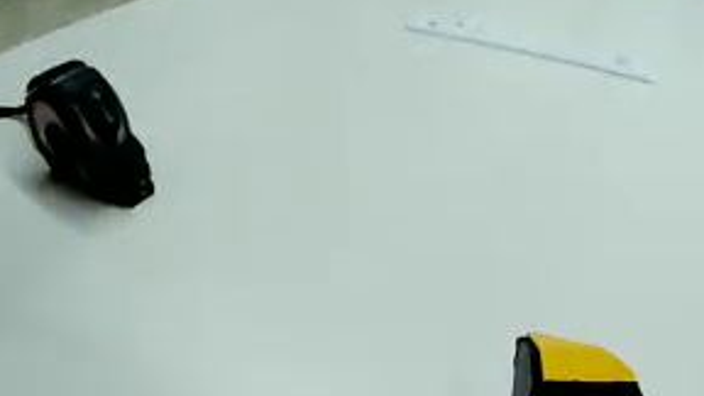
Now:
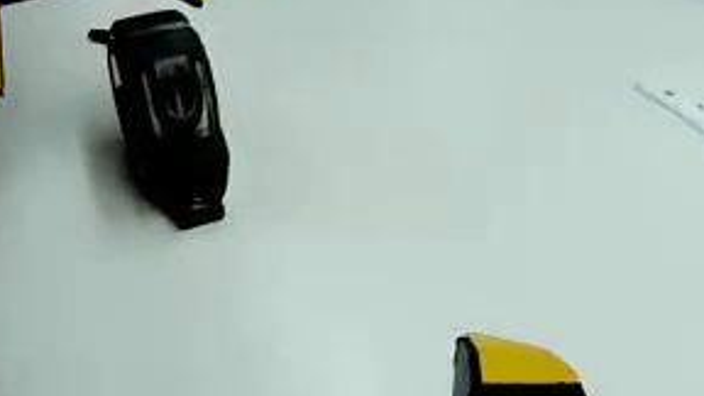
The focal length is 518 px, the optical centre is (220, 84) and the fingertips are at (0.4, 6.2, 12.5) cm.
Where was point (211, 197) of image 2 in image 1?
[144, 177]
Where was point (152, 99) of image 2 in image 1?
[86, 118]
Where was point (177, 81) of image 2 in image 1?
[101, 101]
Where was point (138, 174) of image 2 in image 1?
[80, 180]
